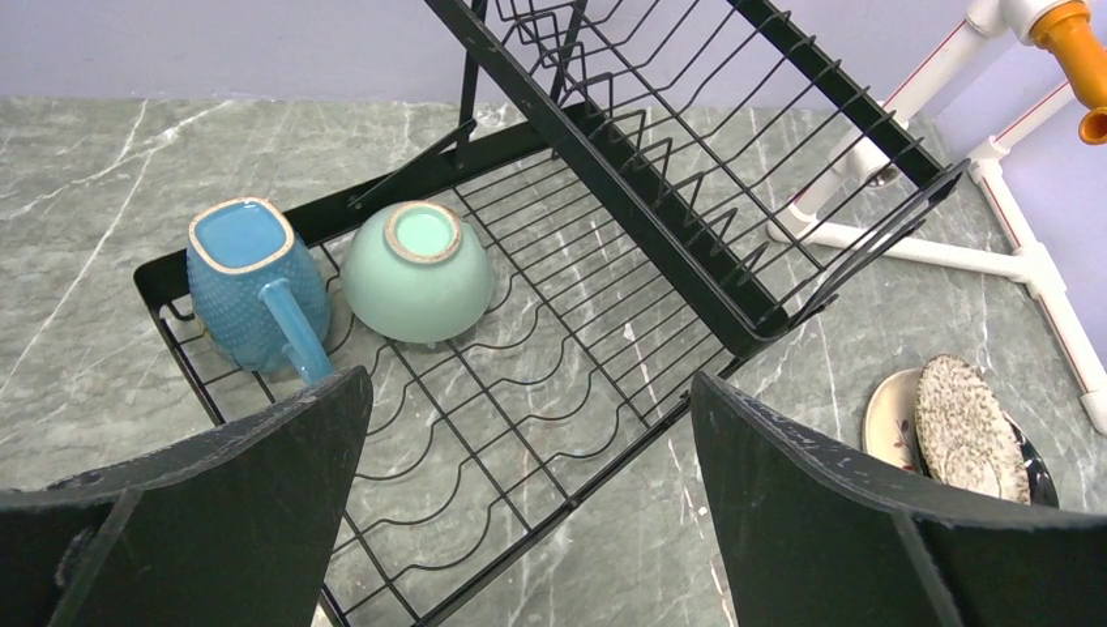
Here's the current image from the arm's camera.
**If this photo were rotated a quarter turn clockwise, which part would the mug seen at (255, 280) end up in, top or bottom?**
Top

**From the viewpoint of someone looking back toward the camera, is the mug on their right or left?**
Right

